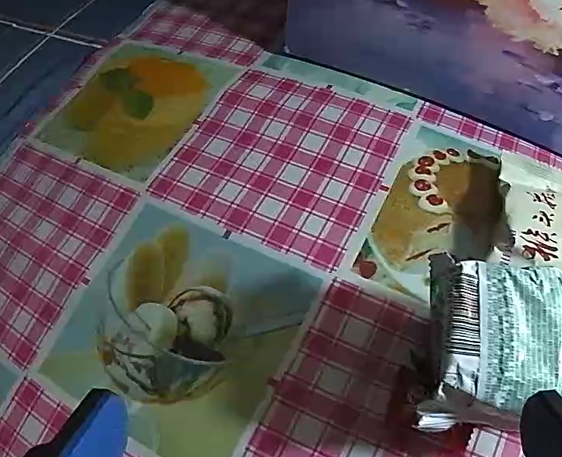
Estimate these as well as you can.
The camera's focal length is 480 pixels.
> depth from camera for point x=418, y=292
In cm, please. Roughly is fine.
roughly 23 cm
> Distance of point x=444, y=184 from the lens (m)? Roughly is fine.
roughly 0.27 m
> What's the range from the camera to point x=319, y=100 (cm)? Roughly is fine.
roughly 31 cm
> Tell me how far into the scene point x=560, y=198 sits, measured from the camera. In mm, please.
roughly 236 mm
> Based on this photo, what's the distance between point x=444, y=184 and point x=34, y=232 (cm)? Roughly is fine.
roughly 25 cm
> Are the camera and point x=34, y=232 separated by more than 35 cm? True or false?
false
